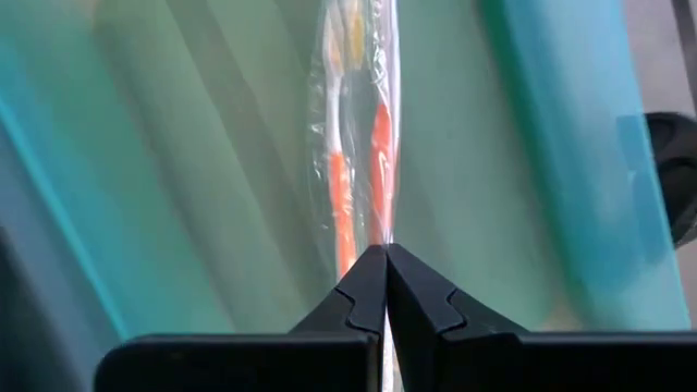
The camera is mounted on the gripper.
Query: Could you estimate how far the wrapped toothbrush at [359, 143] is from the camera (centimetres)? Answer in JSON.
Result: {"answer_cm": 15.2}
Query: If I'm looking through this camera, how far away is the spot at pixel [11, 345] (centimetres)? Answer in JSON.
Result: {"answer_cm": 13.8}
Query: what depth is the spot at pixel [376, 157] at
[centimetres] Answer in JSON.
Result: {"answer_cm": 15.1}
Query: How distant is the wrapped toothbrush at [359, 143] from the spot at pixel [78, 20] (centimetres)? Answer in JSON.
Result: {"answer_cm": 12.4}
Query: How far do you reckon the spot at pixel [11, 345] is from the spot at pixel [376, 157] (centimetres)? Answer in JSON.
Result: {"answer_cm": 16.4}
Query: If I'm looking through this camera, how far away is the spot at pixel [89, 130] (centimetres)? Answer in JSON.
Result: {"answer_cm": 14.5}
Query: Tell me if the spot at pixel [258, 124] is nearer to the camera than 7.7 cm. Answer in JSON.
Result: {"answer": false}
